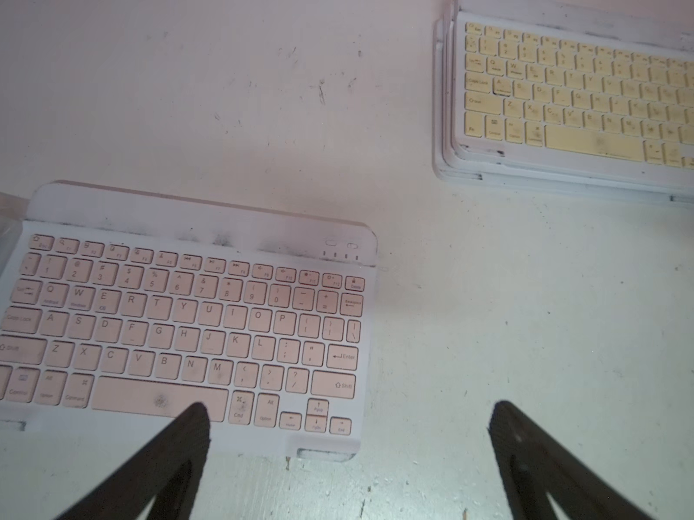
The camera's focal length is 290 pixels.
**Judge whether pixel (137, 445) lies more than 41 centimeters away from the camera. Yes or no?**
no

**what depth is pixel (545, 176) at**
22.7 centimeters

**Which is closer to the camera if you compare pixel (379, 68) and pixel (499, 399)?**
pixel (499, 399)

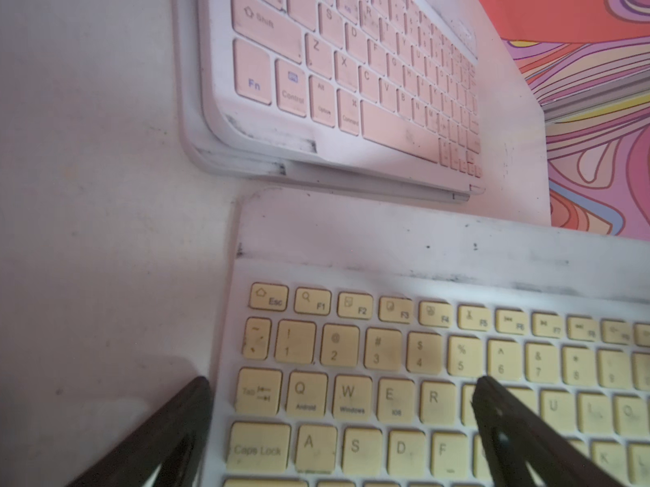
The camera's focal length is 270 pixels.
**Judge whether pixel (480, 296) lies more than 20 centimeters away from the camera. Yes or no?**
no

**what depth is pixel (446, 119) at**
20.4 centimeters

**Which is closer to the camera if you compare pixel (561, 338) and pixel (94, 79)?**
pixel (94, 79)

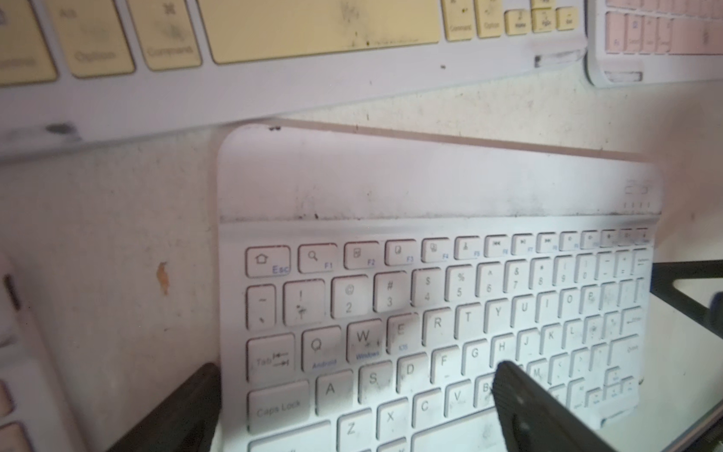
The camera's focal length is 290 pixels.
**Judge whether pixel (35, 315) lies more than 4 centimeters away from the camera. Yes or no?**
yes

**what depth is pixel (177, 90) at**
8.1 centimeters

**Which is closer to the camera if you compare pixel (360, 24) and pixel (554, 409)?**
pixel (554, 409)

